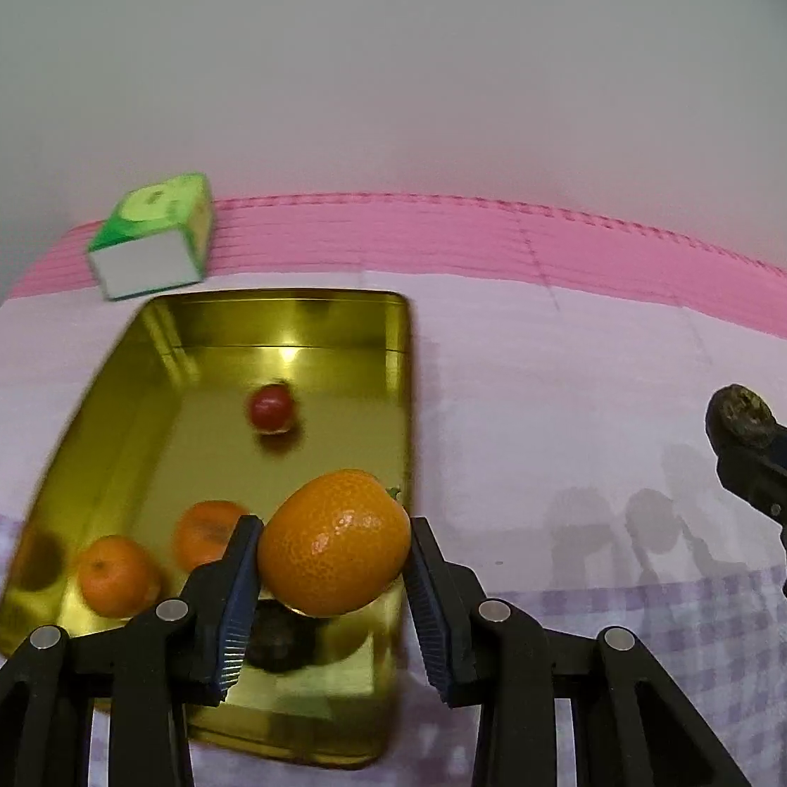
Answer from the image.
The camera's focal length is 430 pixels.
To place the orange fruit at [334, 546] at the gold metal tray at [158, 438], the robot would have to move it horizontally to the left in the image.
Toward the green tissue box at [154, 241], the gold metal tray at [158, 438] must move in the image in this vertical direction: up.
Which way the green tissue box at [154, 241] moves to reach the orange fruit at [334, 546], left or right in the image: right.
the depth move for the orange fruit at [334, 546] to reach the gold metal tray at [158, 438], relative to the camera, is farther
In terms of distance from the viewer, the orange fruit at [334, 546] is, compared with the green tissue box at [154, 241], closer.
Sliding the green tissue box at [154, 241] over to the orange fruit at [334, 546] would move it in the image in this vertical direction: down.
